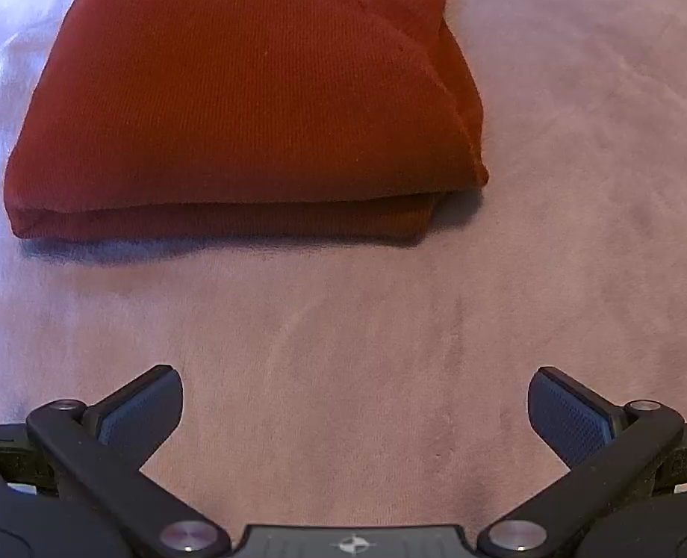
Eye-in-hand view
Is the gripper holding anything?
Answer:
No, its jaws are empty.
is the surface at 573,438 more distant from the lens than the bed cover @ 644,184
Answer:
No
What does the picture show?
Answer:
A folded rust-red knit item lies on a soft, pinkish fabric surface, with the open black jaws of a gripper in the foreground.
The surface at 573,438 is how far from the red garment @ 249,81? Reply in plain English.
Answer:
The distance from the red garment @ 249,81 to the surface at 573,438 is 20.4 centimetres.
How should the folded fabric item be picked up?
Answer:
Slide one jaw under the folded layers and grip them together gently so they don't come unfolded.
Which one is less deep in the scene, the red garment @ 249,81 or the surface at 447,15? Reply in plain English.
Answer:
Out of the red garment @ 249,81 and the surface at 447,15, closest to the camera is the red garment @ 249,81.
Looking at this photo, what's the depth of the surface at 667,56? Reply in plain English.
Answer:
The surface at 667,56 appears at a camera distance of 31.3 centimetres.
